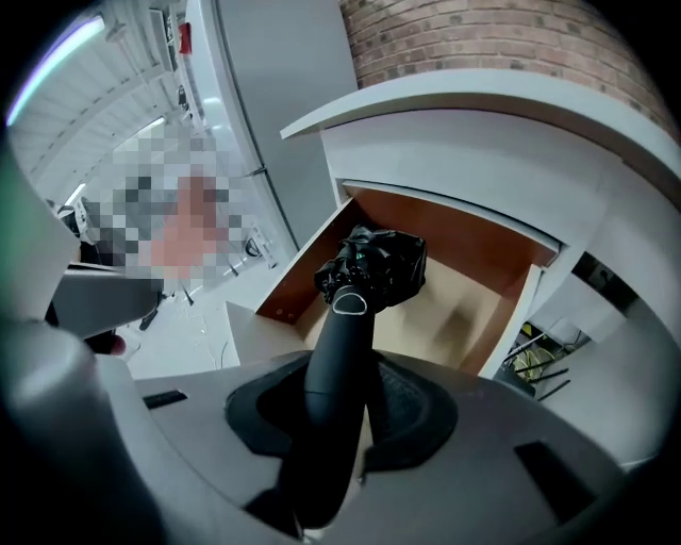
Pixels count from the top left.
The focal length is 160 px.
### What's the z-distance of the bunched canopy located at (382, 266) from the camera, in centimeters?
12.7

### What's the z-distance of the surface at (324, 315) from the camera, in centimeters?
31.0

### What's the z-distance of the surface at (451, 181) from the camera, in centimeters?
11.9

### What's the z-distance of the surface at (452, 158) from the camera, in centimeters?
10.4

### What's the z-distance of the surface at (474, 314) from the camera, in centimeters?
18.9

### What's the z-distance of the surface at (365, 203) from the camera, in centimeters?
26.2

